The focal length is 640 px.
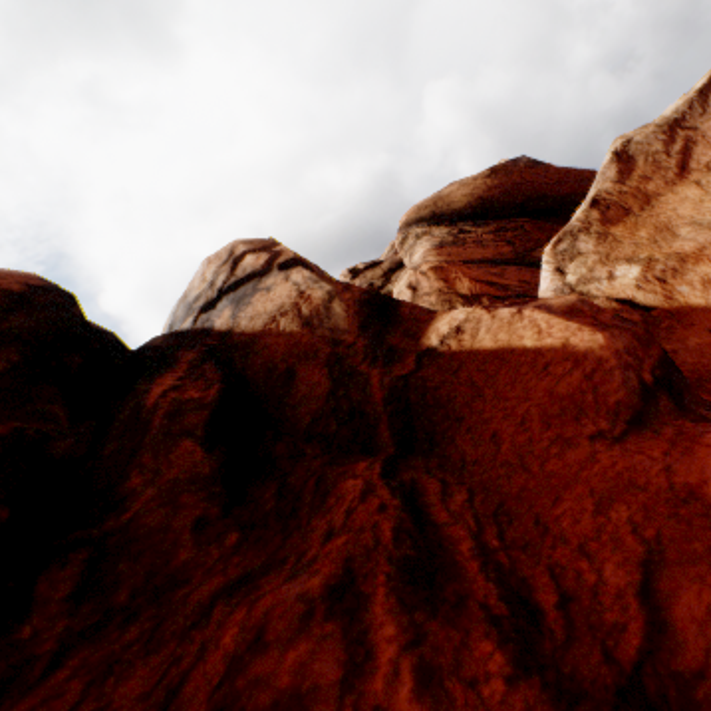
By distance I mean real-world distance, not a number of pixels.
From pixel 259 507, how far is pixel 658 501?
270 cm

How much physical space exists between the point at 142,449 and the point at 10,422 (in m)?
0.97

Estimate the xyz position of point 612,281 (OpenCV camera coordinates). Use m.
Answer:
(3.42, -0.98, 7.96)

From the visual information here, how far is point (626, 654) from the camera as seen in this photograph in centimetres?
274

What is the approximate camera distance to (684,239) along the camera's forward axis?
771cm

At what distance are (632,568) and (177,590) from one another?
2.65 meters

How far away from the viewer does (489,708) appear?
8.58ft

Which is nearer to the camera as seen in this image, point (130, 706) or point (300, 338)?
point (130, 706)

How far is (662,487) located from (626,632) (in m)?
0.93

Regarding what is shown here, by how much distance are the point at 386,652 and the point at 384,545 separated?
63cm

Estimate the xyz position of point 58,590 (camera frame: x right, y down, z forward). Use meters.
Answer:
(-1.68, 1.38, 4.03)

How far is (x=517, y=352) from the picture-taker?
4.97m

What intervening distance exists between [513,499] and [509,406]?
0.87 metres

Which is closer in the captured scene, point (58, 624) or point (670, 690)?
point (670, 690)

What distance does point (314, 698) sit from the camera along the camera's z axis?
2.75 m

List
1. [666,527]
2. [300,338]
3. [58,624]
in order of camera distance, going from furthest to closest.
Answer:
[300,338] > [58,624] > [666,527]

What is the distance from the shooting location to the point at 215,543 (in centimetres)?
428

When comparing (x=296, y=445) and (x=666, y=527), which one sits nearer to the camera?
(x=666, y=527)

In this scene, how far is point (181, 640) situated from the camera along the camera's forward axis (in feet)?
11.0

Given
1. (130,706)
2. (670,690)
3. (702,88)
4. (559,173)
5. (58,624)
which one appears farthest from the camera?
(559,173)

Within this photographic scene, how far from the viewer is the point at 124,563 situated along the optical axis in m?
4.22

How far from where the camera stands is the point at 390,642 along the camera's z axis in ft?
9.57

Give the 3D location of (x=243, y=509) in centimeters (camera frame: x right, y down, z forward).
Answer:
(-76, 110, 471)
